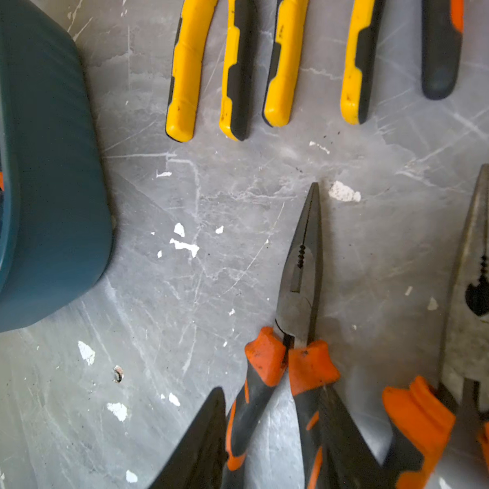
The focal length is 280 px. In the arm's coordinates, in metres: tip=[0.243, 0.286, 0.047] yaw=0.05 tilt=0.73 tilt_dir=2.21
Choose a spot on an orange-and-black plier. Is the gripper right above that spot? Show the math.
Orange-and-black plier: pixel (273, 352)
Going straight down, the gripper lands at: (292, 381)
Offset right in the image ≈ -0.009 m
Offset up in the image ≈ 0.010 m
Image right, in the arm's axes = (cos(yaw), sin(yaw)) = (cos(0.05), sin(0.05)) = (0.999, 0.050)
Image up, in the arm's axes = (-sin(yaw), cos(yaw)) = (-0.050, 0.999)
Move = offset right × image right + offset up × image up = -0.009 × (0.999, 0.050) + 0.010 × (-0.050, 0.999) = (-0.009, 0.010) m
Target = tip + move = (0.243, 0.286) + (-0.009, 0.010) = (0.234, 0.296) m
Length of the move = √((-0.009)² + 0.010²) = 0.013 m
Lined up (within 0.02 m)? 0.013 < 0.02, so yes
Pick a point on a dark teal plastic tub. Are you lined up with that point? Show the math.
Dark teal plastic tub: pixel (15, 65)
Going straight down, the gripper lands at: (292, 381)
Offset right in the image ≈ -0.147 m
Offset up in the image ≈ 0.151 m
Image right, in the arm's axes = (cos(yaw), sin(yaw)) = (cos(0.05), sin(0.05)) = (0.999, 0.050)
Image up, in the arm's axes = (-sin(yaw), cos(yaw)) = (-0.050, 0.999)
Move = offset right × image right + offset up × image up = -0.147 × (0.999, 0.050) + 0.151 × (-0.050, 0.999) = (-0.154, 0.143) m
Target = tip + move = (0.243, 0.286) + (-0.154, 0.143) = (0.089, 0.429) m
Length of the move = √((-0.154)² + 0.143²) = 0.210 m
Lined up (within 0.02 m)? 0.210 ≥ 0.02, so no
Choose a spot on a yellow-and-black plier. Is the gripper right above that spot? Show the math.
Yellow-and-black plier: pixel (181, 63)
Going straight down, the gripper lands at: (292, 381)
Offset right in the image ≈ -0.068 m
Offset up in the image ≈ 0.158 m
Image right, in the arm's axes = (cos(yaw), sin(yaw)) = (cos(0.05), sin(0.05)) = (0.999, 0.050)
Image up, in the arm's axes = (-sin(yaw), cos(yaw)) = (-0.050, 0.999)
Move = offset right × image right + offset up × image up = -0.068 × (0.999, 0.050) + 0.158 × (-0.050, 0.999) = (-0.076, 0.154) m
Target = tip + move = (0.243, 0.286) + (-0.076, 0.154) = (0.167, 0.440) m
Length of the move = √((-0.076)² + 0.154²) = 0.172 m
Lined up (within 0.02 m)? 0.172 ≥ 0.02, so no
